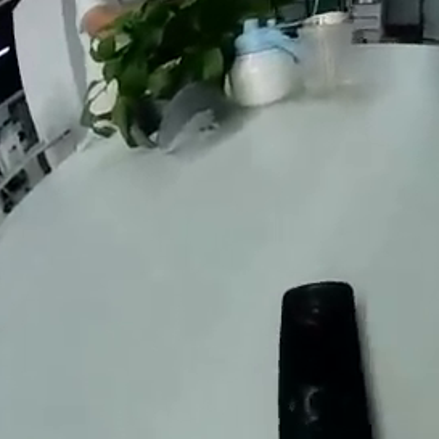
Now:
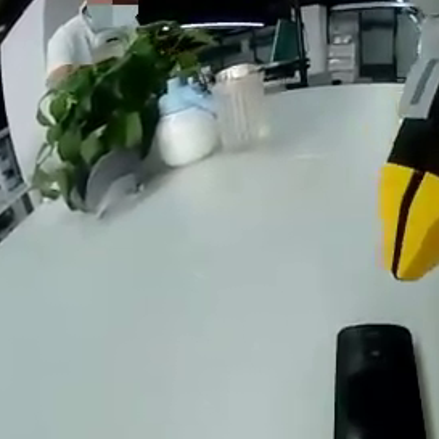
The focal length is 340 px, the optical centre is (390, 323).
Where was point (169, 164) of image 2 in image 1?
[244, 105]
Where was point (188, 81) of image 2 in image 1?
[268, 22]
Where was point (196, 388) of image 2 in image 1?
[405, 310]
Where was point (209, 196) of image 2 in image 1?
[316, 135]
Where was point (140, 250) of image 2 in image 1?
[253, 179]
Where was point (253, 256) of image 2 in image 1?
[407, 193]
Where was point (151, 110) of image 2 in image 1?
[228, 48]
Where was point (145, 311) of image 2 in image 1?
[296, 236]
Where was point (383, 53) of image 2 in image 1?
[410, 14]
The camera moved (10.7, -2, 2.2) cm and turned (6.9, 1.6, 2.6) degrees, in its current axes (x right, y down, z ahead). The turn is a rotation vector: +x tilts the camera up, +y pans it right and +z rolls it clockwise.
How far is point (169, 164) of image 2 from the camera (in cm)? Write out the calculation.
In image 1: (244, 105)
Lens distortion: too large to triangulate
Depth by eye ~ 44.3 cm
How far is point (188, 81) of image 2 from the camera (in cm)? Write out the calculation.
In image 1: (268, 22)
Lens distortion: too large to triangulate
Depth by eye ~ 37.2 cm
